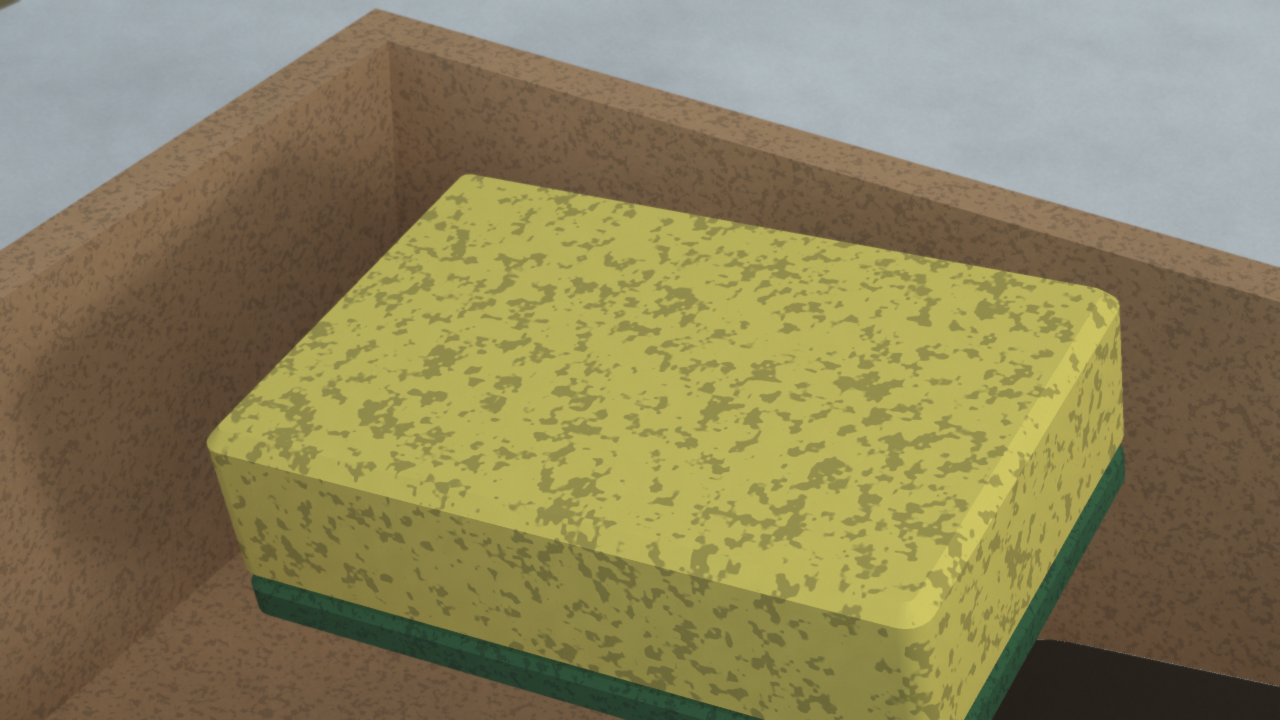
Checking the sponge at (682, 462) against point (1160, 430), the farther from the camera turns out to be point (1160, 430).
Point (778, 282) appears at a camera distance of 309 mm.
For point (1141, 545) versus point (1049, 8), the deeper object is point (1049, 8).
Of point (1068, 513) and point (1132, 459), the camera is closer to point (1068, 513).
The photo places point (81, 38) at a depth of 556 mm.
